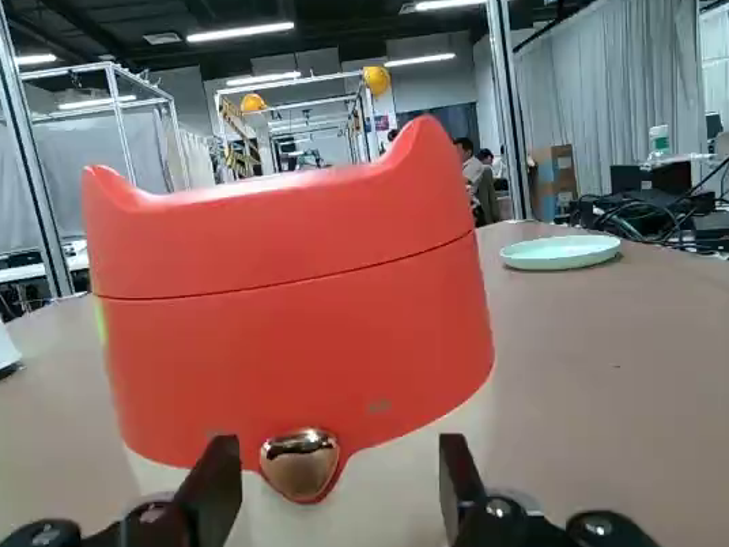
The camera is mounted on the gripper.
Of the spot at (645, 217) and the spot at (108, 229), which one is farther from the camera? Reply in plain English.
=> I think the spot at (645, 217).
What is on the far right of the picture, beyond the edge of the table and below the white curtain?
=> There is a cluttered pile of black cables and dark equipment.
Distance between the spot at (342, 217) and the spot at (376, 463) please
Round it. Reply in plain English.
=> 4 inches or so.
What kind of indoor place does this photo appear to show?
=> It looks like an office or lab workspace with metal frames and curtains.
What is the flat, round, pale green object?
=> A plate or shallow dish
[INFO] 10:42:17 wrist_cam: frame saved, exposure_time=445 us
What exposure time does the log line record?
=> 445 us
